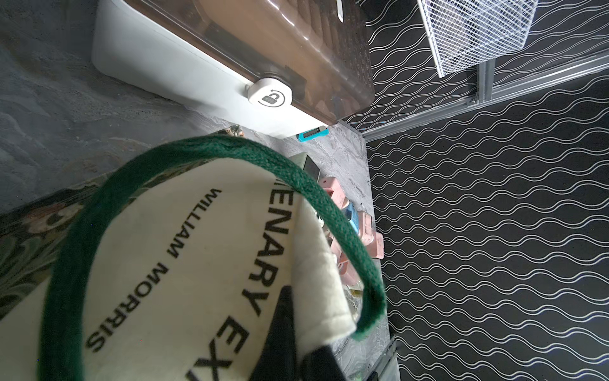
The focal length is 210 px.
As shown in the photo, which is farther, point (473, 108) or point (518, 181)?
point (473, 108)

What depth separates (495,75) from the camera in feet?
2.074

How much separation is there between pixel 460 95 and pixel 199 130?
0.836 m

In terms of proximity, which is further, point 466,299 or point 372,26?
point 466,299

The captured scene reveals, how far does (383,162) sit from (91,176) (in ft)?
3.039

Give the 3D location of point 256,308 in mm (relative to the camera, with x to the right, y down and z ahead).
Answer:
(-19, 51, 91)

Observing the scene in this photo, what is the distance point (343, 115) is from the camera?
14.41 inches

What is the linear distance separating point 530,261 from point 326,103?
0.766 metres

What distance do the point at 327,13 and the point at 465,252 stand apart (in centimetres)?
80.9

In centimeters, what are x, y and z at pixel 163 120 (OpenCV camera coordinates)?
(-18.4, -7.7, 28.4)

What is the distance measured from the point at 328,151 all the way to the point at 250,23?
48.2 cm

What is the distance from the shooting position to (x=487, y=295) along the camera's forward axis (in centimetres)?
66.6

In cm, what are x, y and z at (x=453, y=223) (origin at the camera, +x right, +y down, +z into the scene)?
(53.6, 13.7, 74.6)

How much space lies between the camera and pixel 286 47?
21.0cm

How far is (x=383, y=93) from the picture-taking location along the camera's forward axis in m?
0.686

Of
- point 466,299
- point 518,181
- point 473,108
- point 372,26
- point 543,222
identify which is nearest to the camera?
point 372,26

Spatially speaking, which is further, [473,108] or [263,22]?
[473,108]

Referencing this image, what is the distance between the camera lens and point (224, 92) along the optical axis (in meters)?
0.273

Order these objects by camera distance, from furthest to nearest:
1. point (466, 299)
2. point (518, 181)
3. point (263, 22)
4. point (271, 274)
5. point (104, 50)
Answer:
point (466, 299) > point (518, 181) > point (104, 50) > point (263, 22) > point (271, 274)

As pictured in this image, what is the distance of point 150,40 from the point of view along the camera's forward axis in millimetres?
188

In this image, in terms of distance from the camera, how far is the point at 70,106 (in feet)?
0.714

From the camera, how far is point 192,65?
22.1 cm

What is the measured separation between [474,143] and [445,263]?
15.83 inches
